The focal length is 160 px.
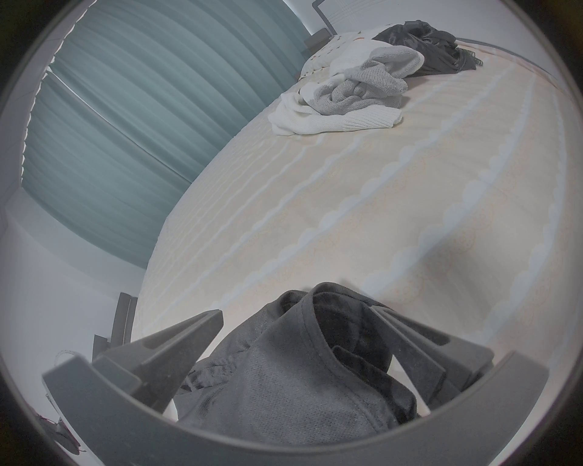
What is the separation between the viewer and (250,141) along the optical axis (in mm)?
554

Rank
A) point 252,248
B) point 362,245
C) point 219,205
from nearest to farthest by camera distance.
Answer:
point 362,245, point 252,248, point 219,205

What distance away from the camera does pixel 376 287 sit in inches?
4.18

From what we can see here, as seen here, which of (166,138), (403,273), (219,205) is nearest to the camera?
(403,273)

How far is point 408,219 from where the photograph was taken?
0.112 m

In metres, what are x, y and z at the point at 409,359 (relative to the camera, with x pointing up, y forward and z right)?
(-0.056, 0.047, 0.053)

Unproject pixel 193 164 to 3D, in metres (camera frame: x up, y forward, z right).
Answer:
(0.639, 1.244, -0.906)

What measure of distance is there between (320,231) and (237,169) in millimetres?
390

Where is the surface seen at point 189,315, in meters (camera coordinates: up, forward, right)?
(-0.154, 0.243, -0.191)

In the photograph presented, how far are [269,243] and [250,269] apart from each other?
0.043m

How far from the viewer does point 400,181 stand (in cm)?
13.0

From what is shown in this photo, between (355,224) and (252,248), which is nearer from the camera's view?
(355,224)

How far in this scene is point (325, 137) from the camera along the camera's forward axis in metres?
0.239

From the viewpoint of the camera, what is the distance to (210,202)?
17.88 inches

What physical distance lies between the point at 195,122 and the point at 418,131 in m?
1.518

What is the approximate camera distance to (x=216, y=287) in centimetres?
22.7

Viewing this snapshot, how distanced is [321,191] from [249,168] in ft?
0.866

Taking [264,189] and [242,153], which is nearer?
[264,189]

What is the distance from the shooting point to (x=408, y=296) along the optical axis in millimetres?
90

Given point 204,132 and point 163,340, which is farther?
point 204,132

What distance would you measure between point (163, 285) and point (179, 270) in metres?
0.143

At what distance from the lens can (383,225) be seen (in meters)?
0.124

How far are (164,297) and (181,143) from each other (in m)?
1.338
